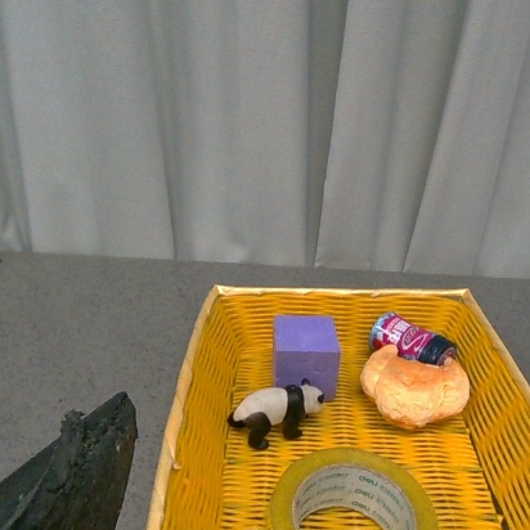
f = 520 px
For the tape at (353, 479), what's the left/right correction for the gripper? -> 3.1 centimeters to the right
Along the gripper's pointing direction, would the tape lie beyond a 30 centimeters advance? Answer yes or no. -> no
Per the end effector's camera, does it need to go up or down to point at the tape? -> down
